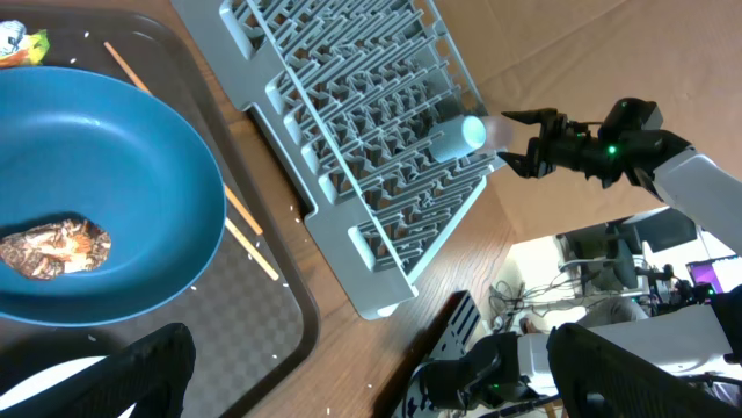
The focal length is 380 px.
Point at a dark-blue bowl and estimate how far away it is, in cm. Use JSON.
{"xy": [107, 160], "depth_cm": 33.3}
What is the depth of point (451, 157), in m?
0.677
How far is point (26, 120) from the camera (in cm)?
29.0
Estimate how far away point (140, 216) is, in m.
0.342
